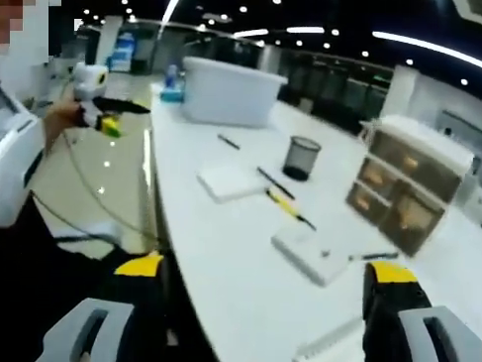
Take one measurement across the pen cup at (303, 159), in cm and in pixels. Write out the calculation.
Real size ≈ 7.5 cm
Edges: (287, 154), (314, 163)
Size in the image = √((314 − 287)² + (163 − 154)²) = 28 px
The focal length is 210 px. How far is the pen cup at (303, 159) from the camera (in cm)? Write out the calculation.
Depth = focal length × real size ÷ size in the image = 210 × 7.5 ÷ 28 = 56.2 cm
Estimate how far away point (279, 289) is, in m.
0.248
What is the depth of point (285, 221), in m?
0.387
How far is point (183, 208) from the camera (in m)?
0.339
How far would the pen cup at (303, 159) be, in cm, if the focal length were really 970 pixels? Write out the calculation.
Depth = focal length × real size ÷ size in the image = 970 × 7.5 ÷ 28 = 259.8 cm
